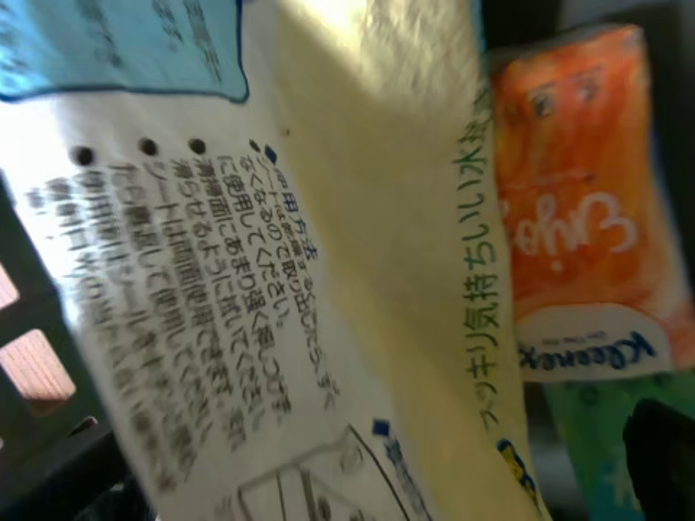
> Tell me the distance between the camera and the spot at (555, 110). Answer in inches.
3.4 inches
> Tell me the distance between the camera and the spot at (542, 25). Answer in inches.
3.9 inches
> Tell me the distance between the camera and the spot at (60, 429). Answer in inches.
6.2 inches
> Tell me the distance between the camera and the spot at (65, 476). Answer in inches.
2.8 inches
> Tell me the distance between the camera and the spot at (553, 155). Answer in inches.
3.5 inches
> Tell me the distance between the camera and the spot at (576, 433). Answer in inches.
4.5 inches
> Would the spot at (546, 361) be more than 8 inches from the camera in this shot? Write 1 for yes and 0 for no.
0
